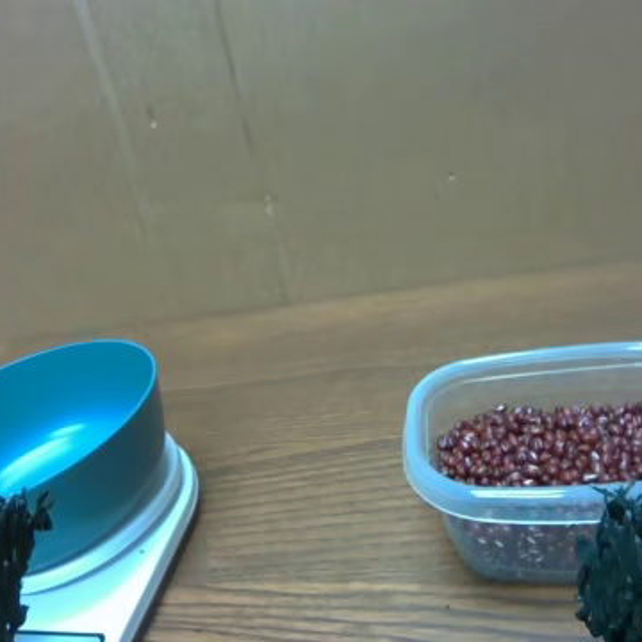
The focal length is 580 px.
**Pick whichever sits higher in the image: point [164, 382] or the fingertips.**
point [164, 382]

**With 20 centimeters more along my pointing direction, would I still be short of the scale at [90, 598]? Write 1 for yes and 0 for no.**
0

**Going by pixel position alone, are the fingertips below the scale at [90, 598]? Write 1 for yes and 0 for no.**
0

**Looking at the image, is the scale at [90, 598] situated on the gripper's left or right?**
left

